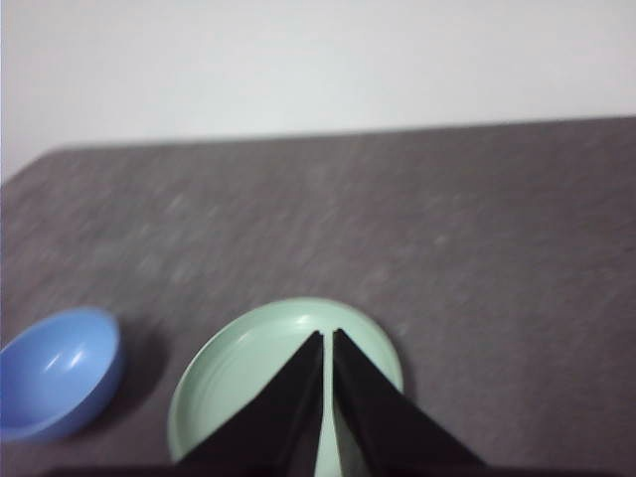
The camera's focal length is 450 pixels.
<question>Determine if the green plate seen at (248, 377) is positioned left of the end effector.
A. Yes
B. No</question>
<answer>A</answer>
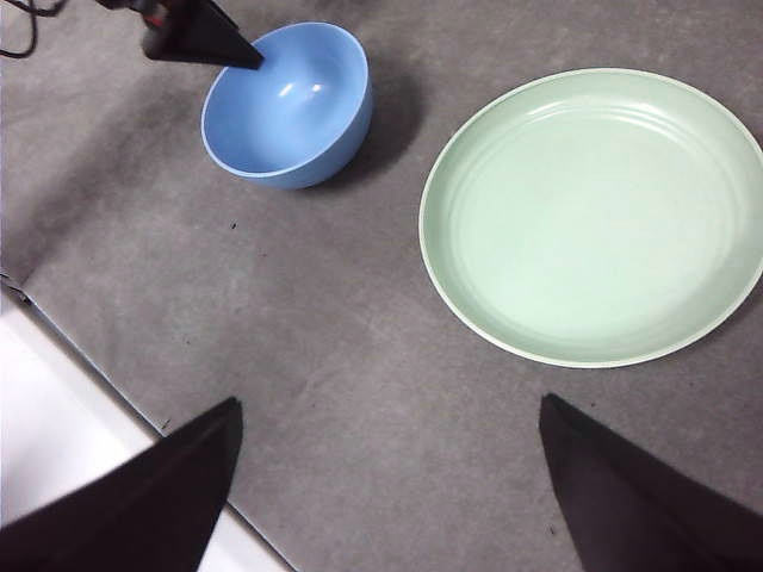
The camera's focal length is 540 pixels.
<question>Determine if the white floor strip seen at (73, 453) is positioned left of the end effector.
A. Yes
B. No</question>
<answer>A</answer>
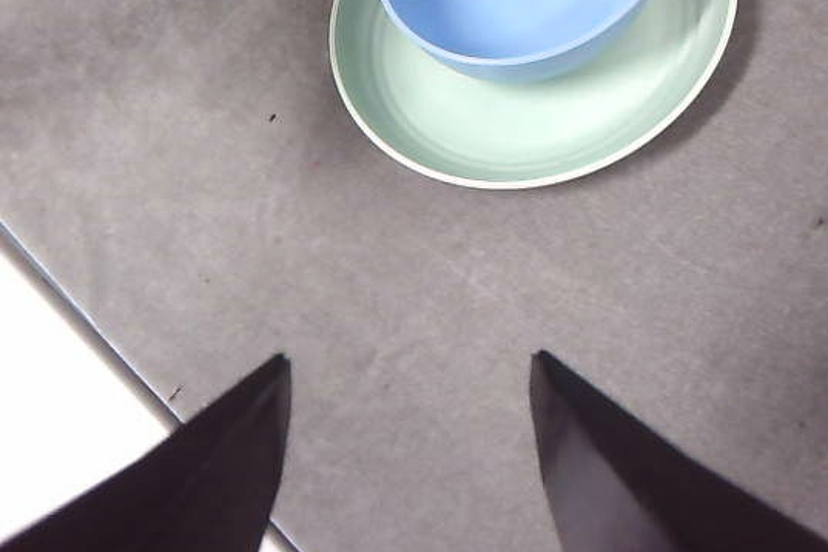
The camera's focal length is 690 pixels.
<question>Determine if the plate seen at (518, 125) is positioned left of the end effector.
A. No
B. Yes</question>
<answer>A</answer>
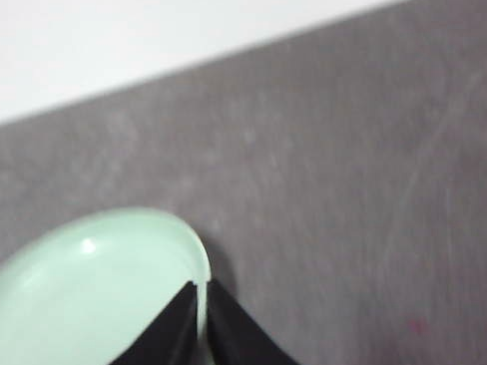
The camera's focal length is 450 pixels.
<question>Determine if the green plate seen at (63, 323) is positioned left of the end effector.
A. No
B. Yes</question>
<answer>B</answer>
